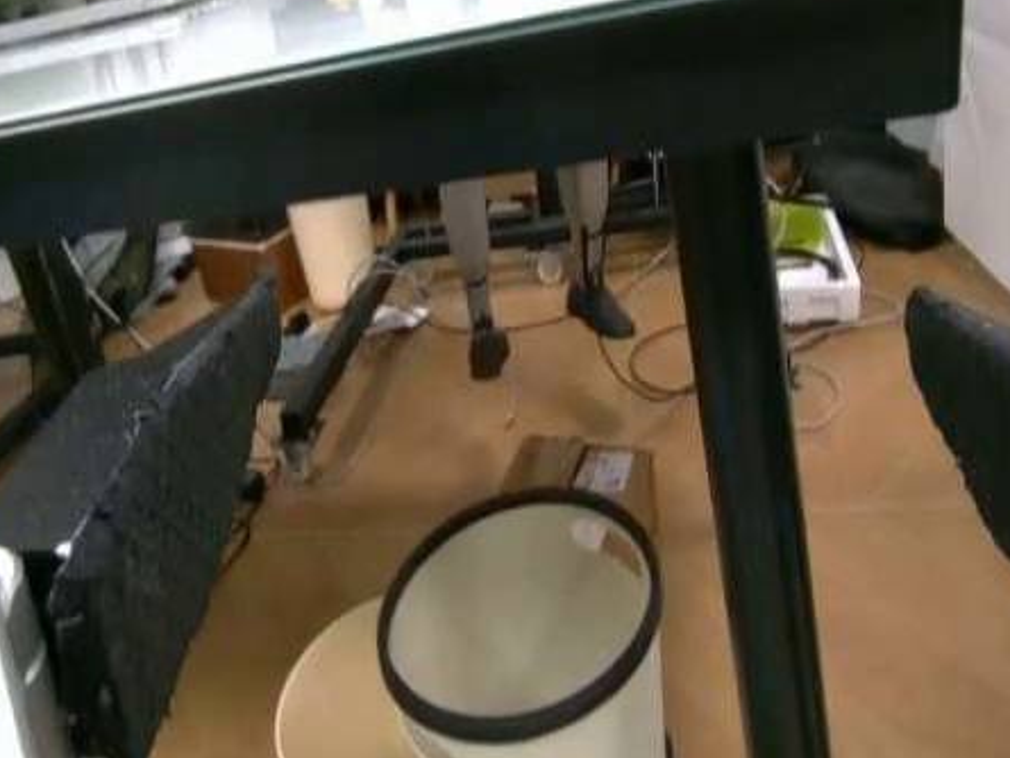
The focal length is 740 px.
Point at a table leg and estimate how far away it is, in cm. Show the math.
Pixel: (727, 266)
Opposite edges: (711, 474), (795, 463)
Apparent size = √((795 - 711)² + (474 - 463)²) = 85 px
Real size ≈ 4.2 cm
Depth = focal length · real size / apparent size = 740 · 4.2 / 85 = 36.6 cm
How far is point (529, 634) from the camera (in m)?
0.714
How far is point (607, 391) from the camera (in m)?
1.639
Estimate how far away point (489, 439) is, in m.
1.573
